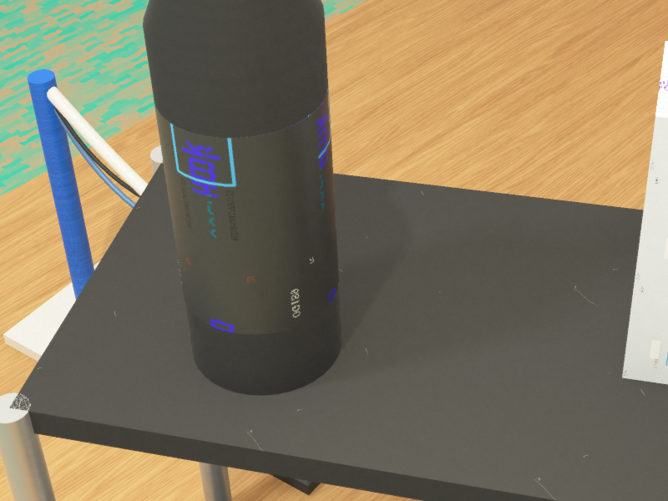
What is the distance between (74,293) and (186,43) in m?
0.66

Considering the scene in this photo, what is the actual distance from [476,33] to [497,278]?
90.7 centimetres

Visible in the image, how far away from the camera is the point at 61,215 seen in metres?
1.10

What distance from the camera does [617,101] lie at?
56.77 inches

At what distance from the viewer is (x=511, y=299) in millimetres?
692

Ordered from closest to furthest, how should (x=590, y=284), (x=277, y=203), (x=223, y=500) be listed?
1. (x=277, y=203)
2. (x=590, y=284)
3. (x=223, y=500)

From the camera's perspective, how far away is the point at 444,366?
25.81 inches

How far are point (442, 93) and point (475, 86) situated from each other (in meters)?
0.04

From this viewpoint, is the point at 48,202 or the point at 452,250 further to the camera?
the point at 48,202

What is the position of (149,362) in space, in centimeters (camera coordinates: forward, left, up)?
(66.7, 9.2, -5.6)

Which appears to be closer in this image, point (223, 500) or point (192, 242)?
point (192, 242)

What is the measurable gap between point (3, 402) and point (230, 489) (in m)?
0.38

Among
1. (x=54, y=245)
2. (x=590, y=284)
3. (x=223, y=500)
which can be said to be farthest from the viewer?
(x=54, y=245)

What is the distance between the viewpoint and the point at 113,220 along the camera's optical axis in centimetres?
131.6

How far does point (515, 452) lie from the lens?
0.61 meters

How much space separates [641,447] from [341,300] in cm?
17.5

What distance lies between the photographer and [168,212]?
763 mm

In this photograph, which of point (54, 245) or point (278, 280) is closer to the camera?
point (278, 280)

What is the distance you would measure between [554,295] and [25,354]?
0.61 meters

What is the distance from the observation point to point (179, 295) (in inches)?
27.81

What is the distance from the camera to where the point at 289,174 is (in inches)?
22.44

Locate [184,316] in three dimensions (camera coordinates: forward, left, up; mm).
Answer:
(693, 78, -34)

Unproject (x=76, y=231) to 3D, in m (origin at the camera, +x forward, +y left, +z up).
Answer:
(1.114, 0.215, 0.016)
